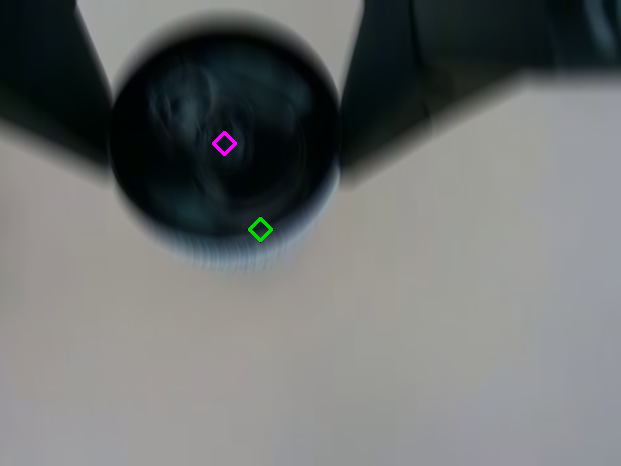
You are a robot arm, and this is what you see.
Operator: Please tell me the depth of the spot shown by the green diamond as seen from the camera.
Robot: 3.5in
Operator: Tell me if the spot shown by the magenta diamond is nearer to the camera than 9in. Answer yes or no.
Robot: yes
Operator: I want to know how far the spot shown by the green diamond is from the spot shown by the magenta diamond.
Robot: 0.8in
